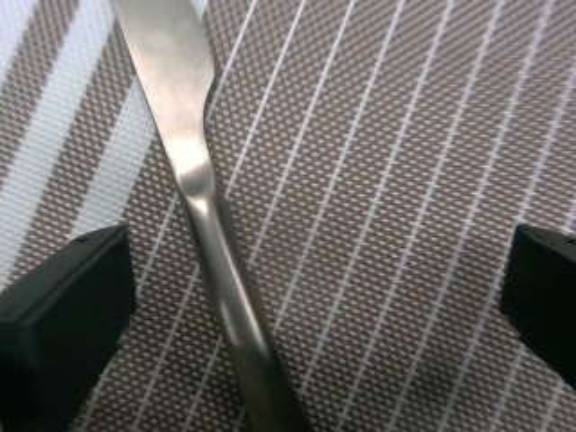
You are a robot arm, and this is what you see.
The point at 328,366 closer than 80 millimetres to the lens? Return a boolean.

false

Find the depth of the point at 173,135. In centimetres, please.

10.4 centimetres

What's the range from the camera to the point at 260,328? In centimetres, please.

10.0 centimetres

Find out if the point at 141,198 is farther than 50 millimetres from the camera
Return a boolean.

true

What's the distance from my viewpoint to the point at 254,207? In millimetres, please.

105 millimetres

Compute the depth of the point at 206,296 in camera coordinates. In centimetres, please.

10.4 centimetres

